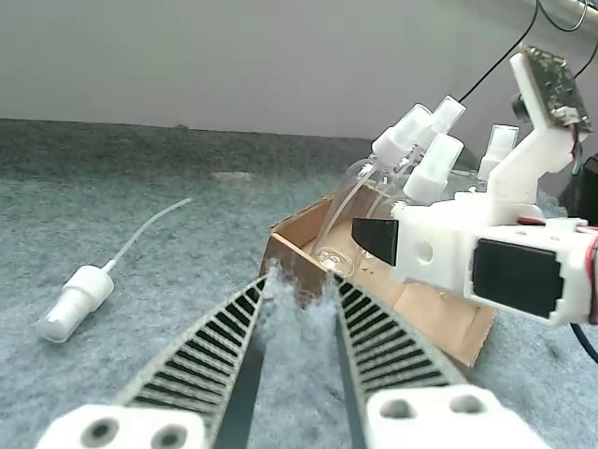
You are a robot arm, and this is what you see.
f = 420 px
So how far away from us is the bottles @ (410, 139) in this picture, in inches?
~11.1 inches
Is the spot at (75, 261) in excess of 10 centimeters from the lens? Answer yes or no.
Yes
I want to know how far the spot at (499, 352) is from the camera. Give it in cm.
~33.3 centimeters
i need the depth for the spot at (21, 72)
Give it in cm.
~37.4 centimeters
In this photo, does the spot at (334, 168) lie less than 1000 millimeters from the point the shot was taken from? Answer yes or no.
Yes
